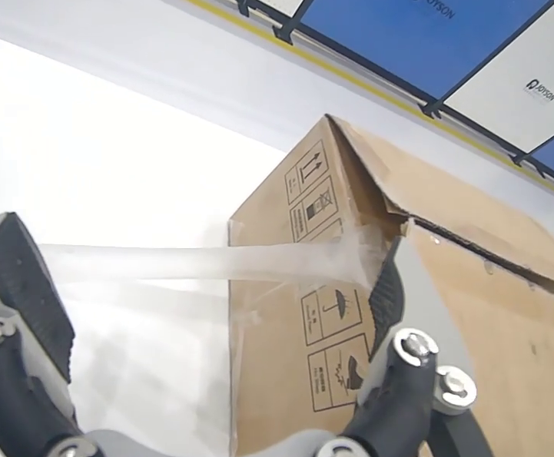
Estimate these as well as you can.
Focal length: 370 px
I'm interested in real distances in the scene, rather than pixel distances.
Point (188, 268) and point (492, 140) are 3.96 m apart.
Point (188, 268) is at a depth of 0.22 m.
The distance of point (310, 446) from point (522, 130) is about 4.11 m.
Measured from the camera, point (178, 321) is 0.31 m away.
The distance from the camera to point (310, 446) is 0.06 m.
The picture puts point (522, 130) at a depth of 3.48 m.
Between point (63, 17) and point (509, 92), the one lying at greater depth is point (509, 92).
